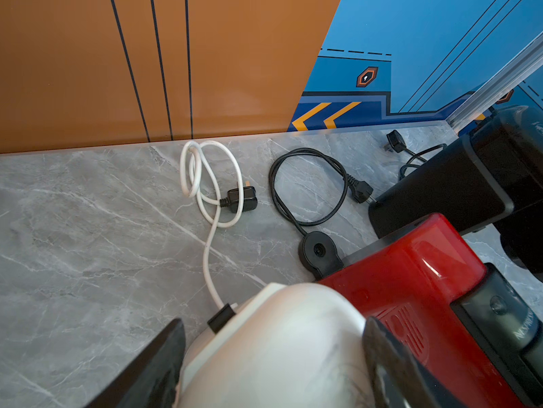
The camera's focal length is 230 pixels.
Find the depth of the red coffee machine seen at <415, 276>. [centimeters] 19.2 cm
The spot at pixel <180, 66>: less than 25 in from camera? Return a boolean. true
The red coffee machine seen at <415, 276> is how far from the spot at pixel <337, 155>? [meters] 0.333 m
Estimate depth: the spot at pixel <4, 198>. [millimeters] 296 mm
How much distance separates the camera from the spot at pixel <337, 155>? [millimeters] 486 mm
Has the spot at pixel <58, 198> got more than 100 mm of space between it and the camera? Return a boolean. true
